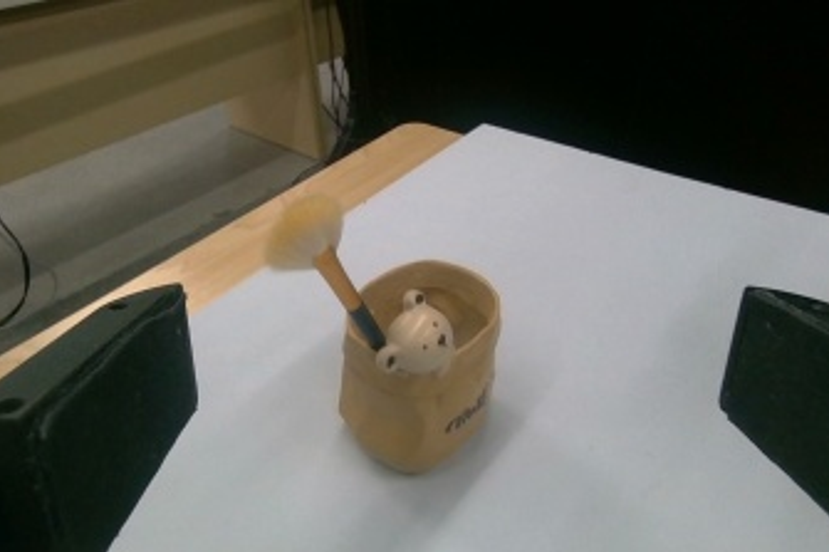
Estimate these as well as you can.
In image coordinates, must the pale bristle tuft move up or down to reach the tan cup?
down

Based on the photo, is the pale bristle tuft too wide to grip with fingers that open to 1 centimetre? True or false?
true

